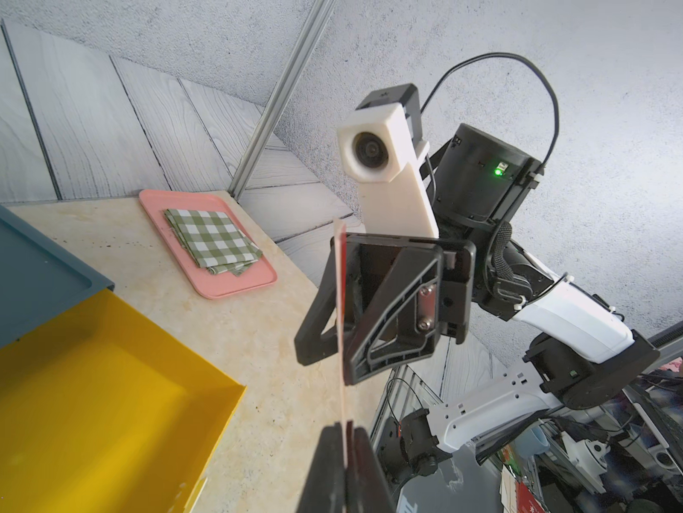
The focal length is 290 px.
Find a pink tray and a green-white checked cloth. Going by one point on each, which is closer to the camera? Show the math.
Pink tray: at (212, 285), depth ~ 60.2 cm
Green-white checked cloth: at (221, 250), depth ~ 67.0 cm
Comparison: 60.2 < 67.0
Closer to the camera: pink tray
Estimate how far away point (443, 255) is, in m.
0.170
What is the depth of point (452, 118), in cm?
67.4
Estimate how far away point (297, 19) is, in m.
0.688
